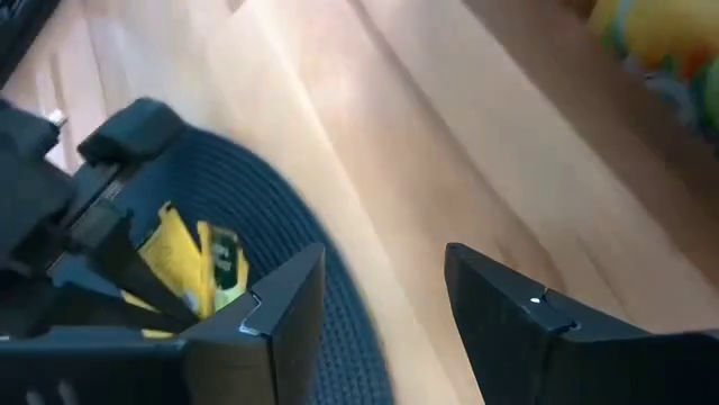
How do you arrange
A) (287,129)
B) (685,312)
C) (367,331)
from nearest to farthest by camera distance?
(685,312), (367,331), (287,129)

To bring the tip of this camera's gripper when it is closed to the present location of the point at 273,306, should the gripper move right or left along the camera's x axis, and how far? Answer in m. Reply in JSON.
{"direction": "left", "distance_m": 0.026}

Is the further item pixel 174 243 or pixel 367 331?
pixel 174 243

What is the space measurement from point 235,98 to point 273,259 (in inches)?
4.02

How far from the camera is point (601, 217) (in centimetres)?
12.5

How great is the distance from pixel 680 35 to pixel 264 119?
6.97 inches

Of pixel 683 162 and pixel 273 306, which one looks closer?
pixel 273 306

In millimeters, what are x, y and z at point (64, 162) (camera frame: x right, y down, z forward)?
(-258, -34, 320)

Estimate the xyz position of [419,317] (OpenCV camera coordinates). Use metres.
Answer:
(0.026, 0.048, 0.152)

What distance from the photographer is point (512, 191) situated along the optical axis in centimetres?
14.0

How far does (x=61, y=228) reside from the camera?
0.168 metres

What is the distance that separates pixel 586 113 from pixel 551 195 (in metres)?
0.031

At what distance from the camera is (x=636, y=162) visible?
0.121 metres

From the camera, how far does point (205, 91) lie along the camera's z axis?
236mm

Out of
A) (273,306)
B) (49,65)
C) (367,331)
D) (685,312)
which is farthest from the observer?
(49,65)

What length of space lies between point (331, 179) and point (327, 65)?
0.198ft

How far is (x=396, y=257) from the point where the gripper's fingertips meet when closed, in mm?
51

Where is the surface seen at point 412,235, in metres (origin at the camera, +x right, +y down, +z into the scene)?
(0.024, 0.015, 0.157)

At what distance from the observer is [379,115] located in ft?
0.563

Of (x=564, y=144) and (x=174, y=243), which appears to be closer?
(x=564, y=144)

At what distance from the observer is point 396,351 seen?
6.09 inches

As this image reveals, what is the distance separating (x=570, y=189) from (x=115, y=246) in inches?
8.14

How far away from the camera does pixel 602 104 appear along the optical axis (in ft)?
0.418

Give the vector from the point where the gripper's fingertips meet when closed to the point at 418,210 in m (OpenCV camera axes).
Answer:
(0.016, -0.014, 0.048)

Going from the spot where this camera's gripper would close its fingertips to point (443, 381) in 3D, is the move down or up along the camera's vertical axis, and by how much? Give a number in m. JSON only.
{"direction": "down", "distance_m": 0.053}

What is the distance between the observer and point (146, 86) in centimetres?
27.0
